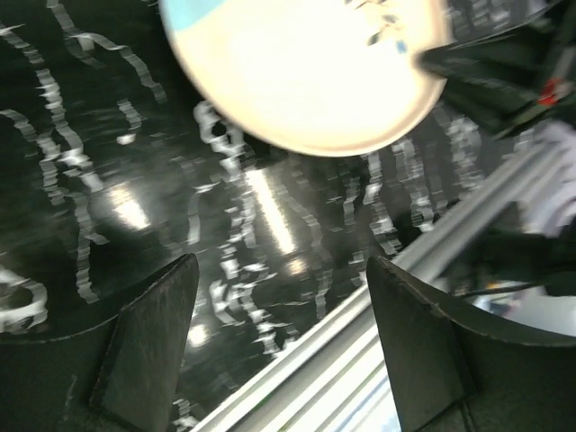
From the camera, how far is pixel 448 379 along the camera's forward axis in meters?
0.077

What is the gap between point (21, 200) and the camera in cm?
18.7

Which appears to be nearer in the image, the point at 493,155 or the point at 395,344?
the point at 395,344

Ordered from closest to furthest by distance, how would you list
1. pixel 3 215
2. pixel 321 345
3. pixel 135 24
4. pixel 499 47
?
pixel 3 215 → pixel 135 24 → pixel 499 47 → pixel 321 345

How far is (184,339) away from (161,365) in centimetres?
2.6

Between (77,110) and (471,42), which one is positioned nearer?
(77,110)

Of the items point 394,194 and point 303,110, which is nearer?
point 303,110

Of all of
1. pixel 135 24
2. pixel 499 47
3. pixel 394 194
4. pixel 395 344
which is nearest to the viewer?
pixel 395 344

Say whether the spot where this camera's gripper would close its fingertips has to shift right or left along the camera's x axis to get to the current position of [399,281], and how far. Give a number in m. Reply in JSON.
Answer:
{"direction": "right", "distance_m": 0.036}

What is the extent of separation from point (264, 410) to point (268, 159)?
0.200 m

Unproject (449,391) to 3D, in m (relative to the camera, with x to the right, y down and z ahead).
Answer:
(0.035, 0.038, 0.076)

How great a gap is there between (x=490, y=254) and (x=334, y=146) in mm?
317

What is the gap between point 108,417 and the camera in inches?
2.95

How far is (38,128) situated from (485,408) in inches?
9.08

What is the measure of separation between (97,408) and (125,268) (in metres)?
0.161

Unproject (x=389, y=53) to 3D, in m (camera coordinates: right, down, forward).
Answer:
(0.073, -0.122, 0.256)

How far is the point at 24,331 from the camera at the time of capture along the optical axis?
0.190 m

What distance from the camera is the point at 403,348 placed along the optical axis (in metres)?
0.105

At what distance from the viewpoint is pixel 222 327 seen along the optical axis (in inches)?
10.11

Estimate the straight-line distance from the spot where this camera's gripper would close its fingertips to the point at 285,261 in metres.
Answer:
0.138

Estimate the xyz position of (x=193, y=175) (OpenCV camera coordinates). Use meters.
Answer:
(-0.065, -0.030, 0.240)

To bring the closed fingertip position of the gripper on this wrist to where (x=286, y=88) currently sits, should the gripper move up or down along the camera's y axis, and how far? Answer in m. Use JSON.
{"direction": "up", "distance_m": 0.104}

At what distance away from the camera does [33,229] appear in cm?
19.0

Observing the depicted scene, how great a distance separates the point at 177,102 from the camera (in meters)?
0.232

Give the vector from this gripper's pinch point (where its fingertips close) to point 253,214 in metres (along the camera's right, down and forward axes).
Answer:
(-0.025, -0.023, 0.118)

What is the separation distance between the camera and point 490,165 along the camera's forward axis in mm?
471

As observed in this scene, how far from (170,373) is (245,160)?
0.579 ft
